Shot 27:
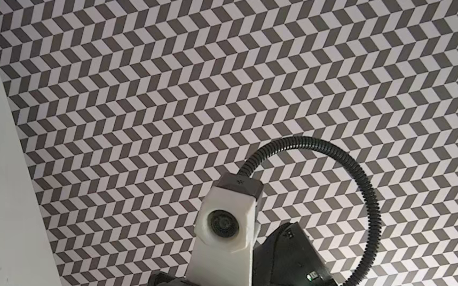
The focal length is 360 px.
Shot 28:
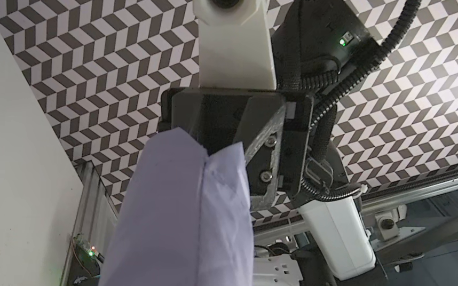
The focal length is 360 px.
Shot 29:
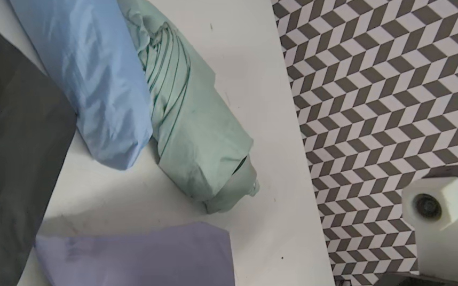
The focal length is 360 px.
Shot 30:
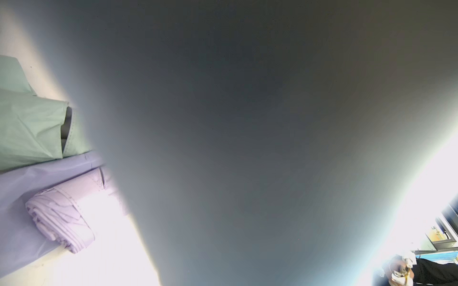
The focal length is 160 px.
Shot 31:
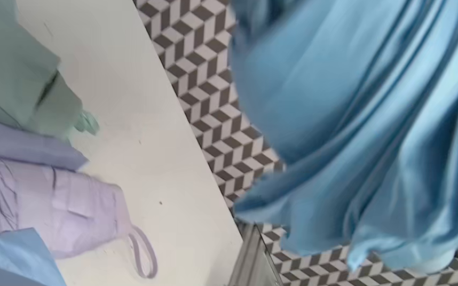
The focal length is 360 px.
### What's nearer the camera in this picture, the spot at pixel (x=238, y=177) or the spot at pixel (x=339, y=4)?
The closer one is the spot at pixel (x=339, y=4).

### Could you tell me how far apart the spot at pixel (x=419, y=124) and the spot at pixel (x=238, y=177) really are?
The distance is about 61.5 cm.

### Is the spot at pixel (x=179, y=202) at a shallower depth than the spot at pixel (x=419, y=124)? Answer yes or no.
no

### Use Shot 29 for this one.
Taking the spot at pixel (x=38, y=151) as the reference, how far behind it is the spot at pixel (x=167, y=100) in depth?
The spot at pixel (x=167, y=100) is farther by 11.7 cm.

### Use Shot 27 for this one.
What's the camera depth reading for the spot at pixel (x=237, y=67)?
About 69.8 cm from the camera.

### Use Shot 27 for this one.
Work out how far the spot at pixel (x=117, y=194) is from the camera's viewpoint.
It's roughly 68.7 cm from the lens.

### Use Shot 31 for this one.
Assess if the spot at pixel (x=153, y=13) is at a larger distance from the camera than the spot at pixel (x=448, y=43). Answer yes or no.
yes

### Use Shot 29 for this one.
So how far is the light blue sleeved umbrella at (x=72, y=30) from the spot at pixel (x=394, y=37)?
About 56.0 cm.

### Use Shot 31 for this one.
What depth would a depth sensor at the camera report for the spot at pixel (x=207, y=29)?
64.8 cm, roughly.

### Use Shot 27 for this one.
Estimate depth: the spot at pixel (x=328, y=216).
72.8 cm.

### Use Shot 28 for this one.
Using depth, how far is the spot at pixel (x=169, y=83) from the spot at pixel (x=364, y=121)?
About 37.1 cm, straight-line.

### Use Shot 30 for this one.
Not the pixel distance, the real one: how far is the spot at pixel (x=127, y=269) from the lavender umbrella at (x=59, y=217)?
roughly 10.4 cm

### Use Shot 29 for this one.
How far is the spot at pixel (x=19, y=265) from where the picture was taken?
Roughly 15.4 cm.

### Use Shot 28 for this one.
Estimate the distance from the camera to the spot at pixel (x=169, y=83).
It's about 68.2 cm away.

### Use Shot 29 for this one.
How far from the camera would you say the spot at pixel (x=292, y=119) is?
Roughly 63.1 cm from the viewpoint.

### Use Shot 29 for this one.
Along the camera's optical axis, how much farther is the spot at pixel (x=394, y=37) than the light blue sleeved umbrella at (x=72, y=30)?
Depth difference is 44.5 cm.

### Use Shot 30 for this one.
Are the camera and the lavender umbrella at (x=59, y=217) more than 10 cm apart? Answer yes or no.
yes

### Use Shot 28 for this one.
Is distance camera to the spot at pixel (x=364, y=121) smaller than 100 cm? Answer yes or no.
yes

